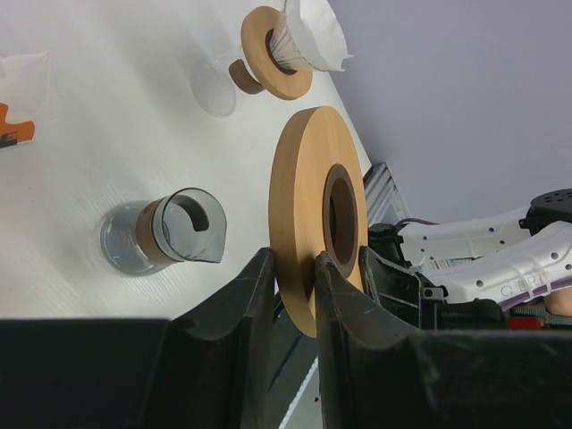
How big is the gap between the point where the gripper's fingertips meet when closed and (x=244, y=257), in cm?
39.8

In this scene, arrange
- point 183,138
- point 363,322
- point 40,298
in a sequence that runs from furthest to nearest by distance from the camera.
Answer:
point 183,138 → point 40,298 → point 363,322

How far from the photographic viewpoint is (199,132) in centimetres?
51.3

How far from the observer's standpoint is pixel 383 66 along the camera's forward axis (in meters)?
0.789

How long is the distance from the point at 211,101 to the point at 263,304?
1.646 ft

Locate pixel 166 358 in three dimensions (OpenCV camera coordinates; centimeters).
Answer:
(-1.2, 1.4, 3.4)

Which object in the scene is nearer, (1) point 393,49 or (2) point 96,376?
(2) point 96,376

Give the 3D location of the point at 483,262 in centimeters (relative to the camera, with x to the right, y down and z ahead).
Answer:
(22.2, 5.4, 39.9)

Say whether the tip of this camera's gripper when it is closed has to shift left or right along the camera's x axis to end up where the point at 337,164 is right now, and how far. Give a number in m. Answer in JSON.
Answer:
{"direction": "right", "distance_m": 0.024}

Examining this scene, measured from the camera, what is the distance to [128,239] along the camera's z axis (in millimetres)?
410

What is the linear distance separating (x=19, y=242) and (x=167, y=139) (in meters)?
0.211

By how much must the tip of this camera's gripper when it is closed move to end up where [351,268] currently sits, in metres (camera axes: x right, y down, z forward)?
(0.034, 0.012, 0.053)

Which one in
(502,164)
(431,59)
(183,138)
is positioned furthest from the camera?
(502,164)

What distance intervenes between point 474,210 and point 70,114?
0.880 metres

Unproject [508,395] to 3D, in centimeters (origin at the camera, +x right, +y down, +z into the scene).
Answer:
(1.9, 1.5, 3.0)

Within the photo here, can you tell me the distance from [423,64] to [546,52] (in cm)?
21.7

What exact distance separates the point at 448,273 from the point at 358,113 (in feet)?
1.918

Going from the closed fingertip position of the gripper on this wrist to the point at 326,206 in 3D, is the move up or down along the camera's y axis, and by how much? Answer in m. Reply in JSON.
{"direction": "up", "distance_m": 0.023}

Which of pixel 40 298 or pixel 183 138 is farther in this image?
pixel 183 138

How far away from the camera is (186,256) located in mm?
335

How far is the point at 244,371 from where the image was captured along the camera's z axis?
59 mm

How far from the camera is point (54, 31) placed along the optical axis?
38.9cm

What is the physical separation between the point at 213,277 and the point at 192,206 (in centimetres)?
16.9

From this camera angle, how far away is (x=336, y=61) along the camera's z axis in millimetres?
401

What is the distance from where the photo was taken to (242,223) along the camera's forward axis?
545 mm

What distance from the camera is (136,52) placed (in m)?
0.457

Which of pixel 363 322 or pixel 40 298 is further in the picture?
pixel 40 298
